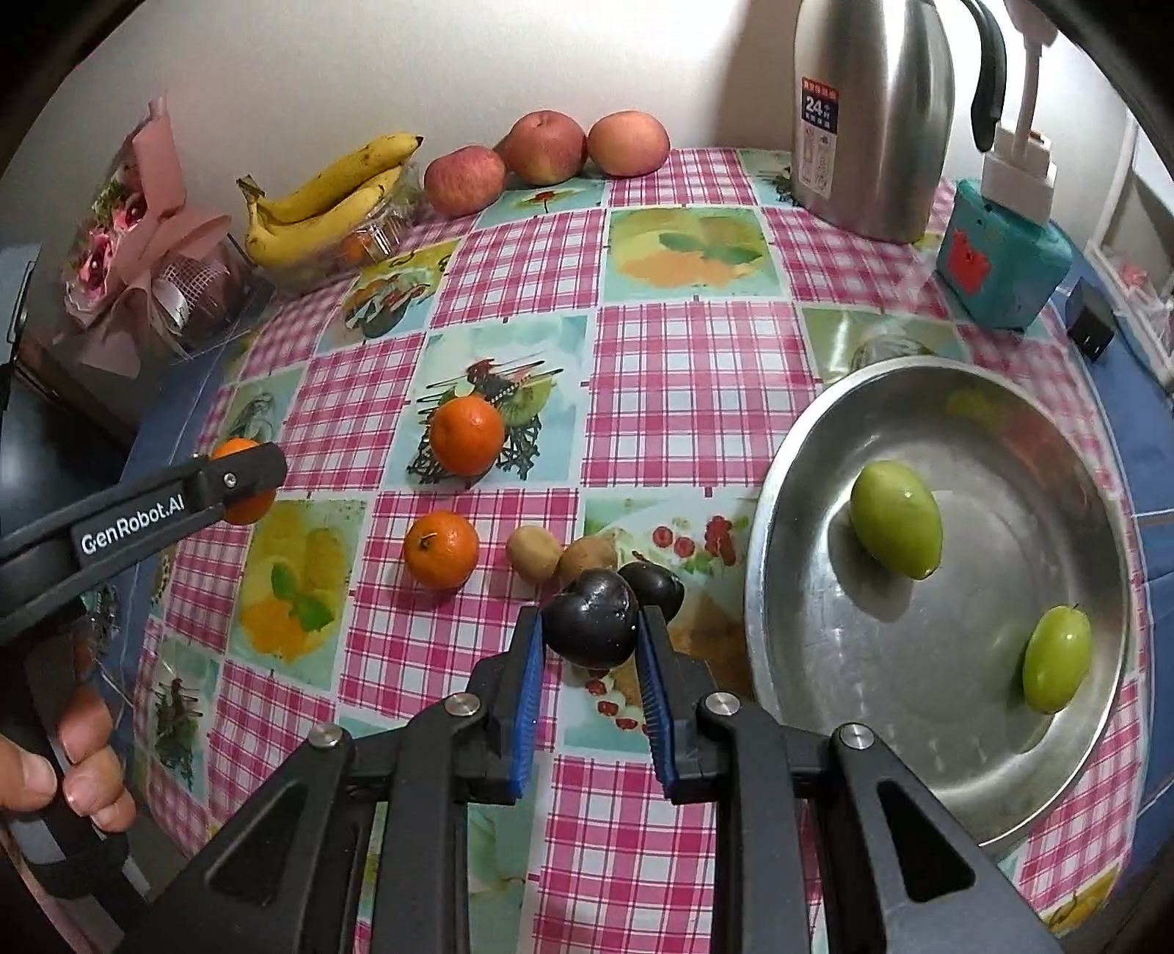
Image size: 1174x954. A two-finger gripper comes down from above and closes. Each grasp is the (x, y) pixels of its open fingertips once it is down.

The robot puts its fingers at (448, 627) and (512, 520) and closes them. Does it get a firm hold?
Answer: No

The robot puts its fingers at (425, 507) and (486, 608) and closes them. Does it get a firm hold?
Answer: Yes

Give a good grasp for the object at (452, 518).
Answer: [[421, 609], [481, 504]]

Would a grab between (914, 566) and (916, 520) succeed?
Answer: No

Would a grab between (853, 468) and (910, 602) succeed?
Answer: Yes

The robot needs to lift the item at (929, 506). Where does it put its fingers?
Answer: [[837, 478], [935, 578]]

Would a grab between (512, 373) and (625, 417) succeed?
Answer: No

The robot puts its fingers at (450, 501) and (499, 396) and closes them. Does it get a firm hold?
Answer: Yes

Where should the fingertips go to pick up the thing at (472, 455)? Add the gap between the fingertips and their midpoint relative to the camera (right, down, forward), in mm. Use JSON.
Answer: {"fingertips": [[433, 485], [520, 409]], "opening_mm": 61, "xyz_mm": [-57, -30, 229]}

